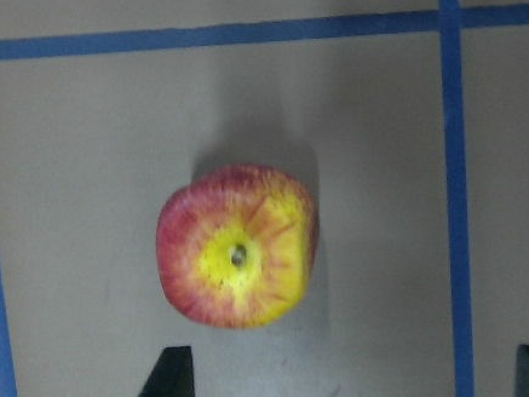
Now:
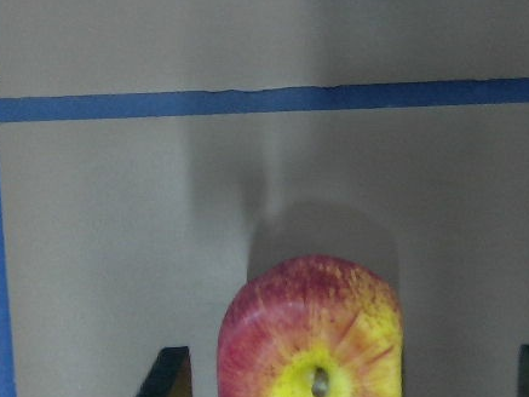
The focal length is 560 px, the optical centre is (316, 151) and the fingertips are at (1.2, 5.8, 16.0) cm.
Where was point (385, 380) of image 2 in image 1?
[287, 248]
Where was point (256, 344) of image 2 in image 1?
[184, 223]
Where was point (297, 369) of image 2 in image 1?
[220, 245]
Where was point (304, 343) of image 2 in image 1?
[223, 221]
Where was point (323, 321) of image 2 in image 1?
[237, 204]
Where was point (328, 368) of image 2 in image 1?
[245, 244]
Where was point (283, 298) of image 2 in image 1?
[206, 188]
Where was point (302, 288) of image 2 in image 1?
[221, 180]
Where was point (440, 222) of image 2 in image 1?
[351, 135]
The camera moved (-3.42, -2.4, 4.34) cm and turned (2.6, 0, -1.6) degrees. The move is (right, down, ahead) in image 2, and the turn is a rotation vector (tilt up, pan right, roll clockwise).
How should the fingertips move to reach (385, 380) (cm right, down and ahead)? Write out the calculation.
Match in image 1: (287, 248)
Lens distortion: small
Corrected for the turn = (287, 248) rotated by (-2.6, 0, 1.6) degrees = (284, 274)
Shift in y = 274 − 380 = -106 px
Pixels from centre = 274 − 151 = 123 px
Depth = (focal length × move down − pixels from centre × move ahead) / shift = (560 × (-2.4) − 123 × 4.34) / (-106) = (-1344 − 533.82) / (-106) = -1877.82 / (-106) = 17.7 cm
Right of the camera = (x − centre x) × depth / focal length = (385 − 316) × 17.7 / 560 = 2.2 cm
Down from the camera = (y − centre y) × depth / focal length = (380 − 151) × 17.7 / 560 = 7.2 cm
Offset = (right, down, depth) − fingertips = (2.2, 7.2, 17.7) − (1.2, 5.8, 16.0) = (1.0, 1.4, 1.7) cm
Between the fingers? maybe
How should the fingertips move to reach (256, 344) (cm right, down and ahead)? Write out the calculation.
Match in image 1: (184, 223)
Lens distortion: small
Corrected for the turn = (184, 223) rotated by (-2.6, 0, 1.6) degrees = (181, 245)
Shift in y = 245 − 344 = -99 px
Pixels from centre = 245 − 151 = 94 px
Depth = (focal length × move down − pixels from centre × move ahead) / shift = (560 × (-2.4) − 94 × 4.34) / (-99) = (-1344 − 407.96) / (-99) = -1751.96 / (-99) = 17.7 cm
Right of the camera = (x − centre x) × depth / focal length = (256 − 316) × 17.7 / 560 = -1.9 cm
Down from the camera = (y − centre y) × depth / focal length = (344 − 151) × 17.7 / 560 = 6.1 cm
Offset = (right, down, depth) − fingertips = (-1.9, 6.1, 17.7) − (1.2, 5.8, 16.0) = (-3.1, 0.3, 1.7) cm
Between the fingers? no
